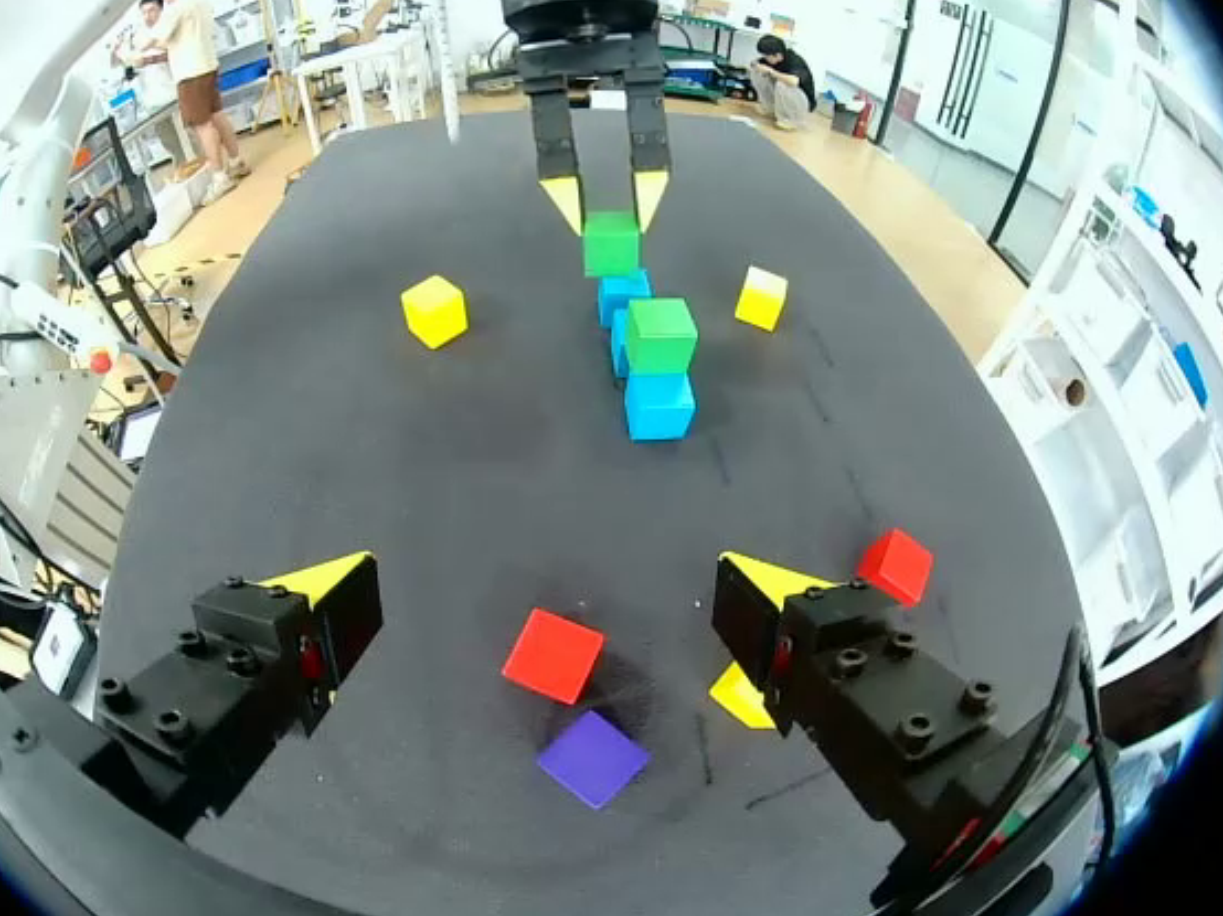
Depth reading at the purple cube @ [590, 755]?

approx. 0.130 m

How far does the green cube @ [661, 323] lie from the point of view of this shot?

approx. 0.229 m

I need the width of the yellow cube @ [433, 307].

approx. 0.038 m

